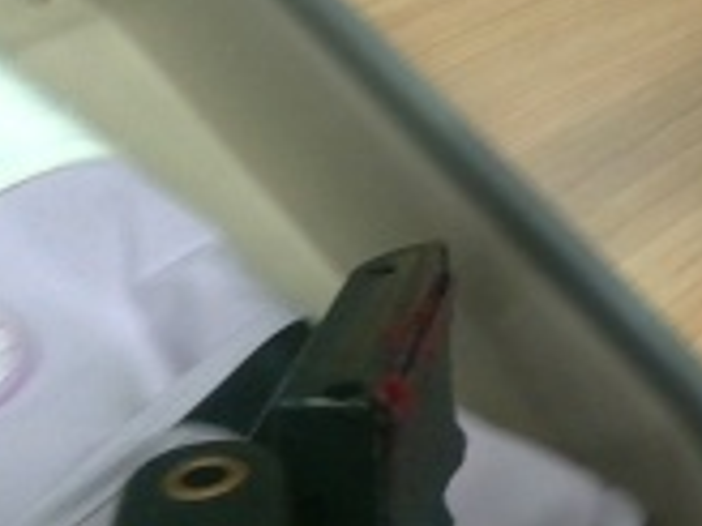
(1) Does pixel (53, 156) or pixel (173, 173) sit farther from the camera?
A. pixel (173, 173)
B. pixel (53, 156)
Solution: A.
(2) What's the z-distance of pixel (36, 459) from the camera?
A. 72 mm
B. 150 mm
C. 309 mm
D. 640 mm
Solution: B.
(3) farther from camera: pixel (443, 14) than pixel (10, 288)?
A. Yes
B. No
Solution: A.
(4) Estimate the distance between the camera and pixel (301, 2).
A. 450 mm
B. 180 mm
C. 285 mm
D. 712 mm
Solution: B.
(5) Estimate how far from the lens pixel (83, 160) is.
A. 690 mm
B. 359 mm
C. 186 mm
Solution: C.
(6) In the actual world, pixel (443, 14) is how far from pixel (301, 2)?
A. 113 mm
B. 351 mm
C. 199 mm
Solution: A.
(7) Tell me how far it is between pixel (53, 156) and pixel (10, 288).
A. 60 mm
B. 28 mm
C. 41 mm
Solution: B.
